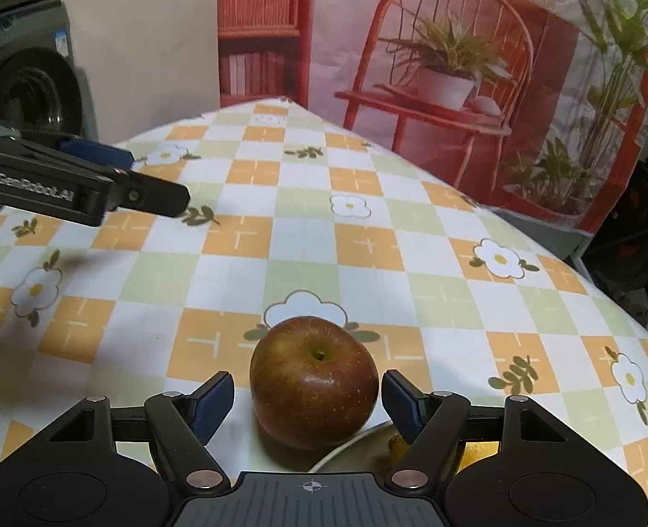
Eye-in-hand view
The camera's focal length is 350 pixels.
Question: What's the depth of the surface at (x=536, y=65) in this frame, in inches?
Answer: 25.3 inches

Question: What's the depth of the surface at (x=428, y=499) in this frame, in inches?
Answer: 1.9 inches

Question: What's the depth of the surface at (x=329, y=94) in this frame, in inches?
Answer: 29.7 inches

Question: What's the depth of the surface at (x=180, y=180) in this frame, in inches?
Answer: 13.7 inches

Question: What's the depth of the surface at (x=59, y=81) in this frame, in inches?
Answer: 30.5 inches

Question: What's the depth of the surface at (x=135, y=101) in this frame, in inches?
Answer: 39.8 inches

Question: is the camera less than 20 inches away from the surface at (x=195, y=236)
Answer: yes

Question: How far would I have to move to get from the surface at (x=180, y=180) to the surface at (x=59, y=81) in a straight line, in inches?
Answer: 38.3 inches

